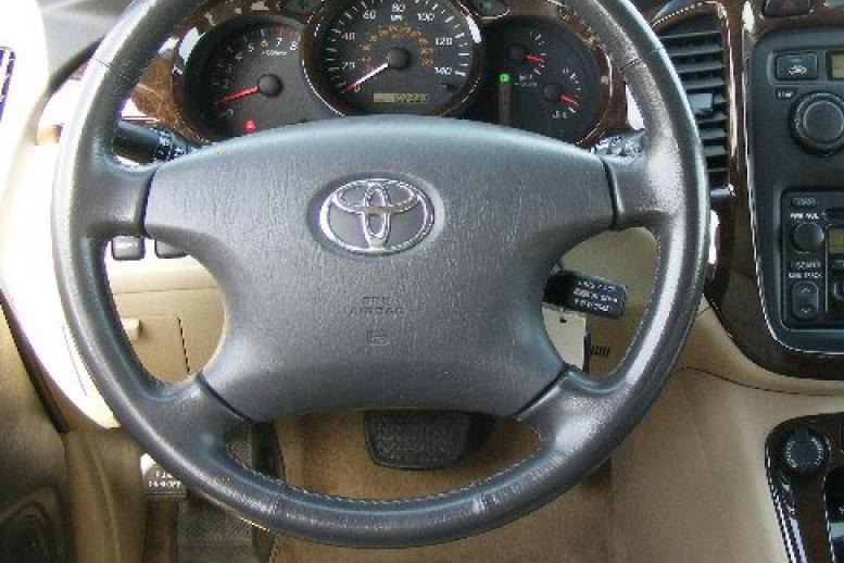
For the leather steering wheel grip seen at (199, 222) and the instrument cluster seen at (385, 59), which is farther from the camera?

the instrument cluster

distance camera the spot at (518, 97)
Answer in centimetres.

132.7 cm

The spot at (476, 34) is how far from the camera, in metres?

1.288 m

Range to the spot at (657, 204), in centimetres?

108.5 cm

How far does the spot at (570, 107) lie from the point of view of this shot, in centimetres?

131.9 cm

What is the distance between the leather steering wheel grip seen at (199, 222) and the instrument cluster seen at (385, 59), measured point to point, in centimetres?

27.1 cm

